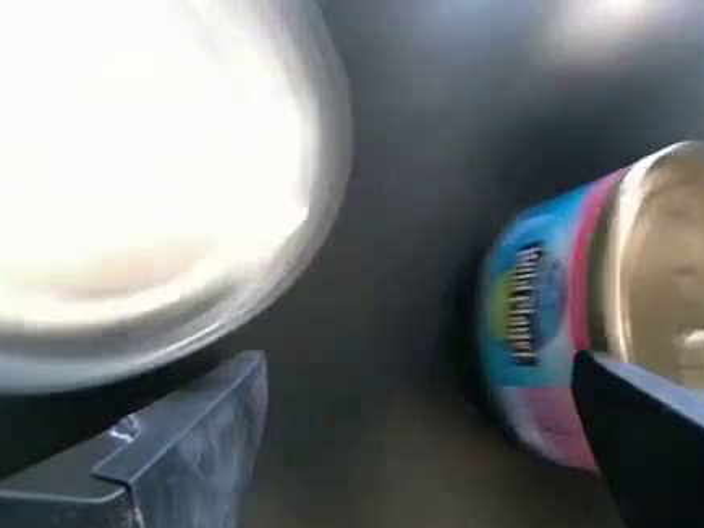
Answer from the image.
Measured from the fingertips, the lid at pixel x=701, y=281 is 6.8 cm away.
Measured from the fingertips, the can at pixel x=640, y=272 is 5.0 cm away.
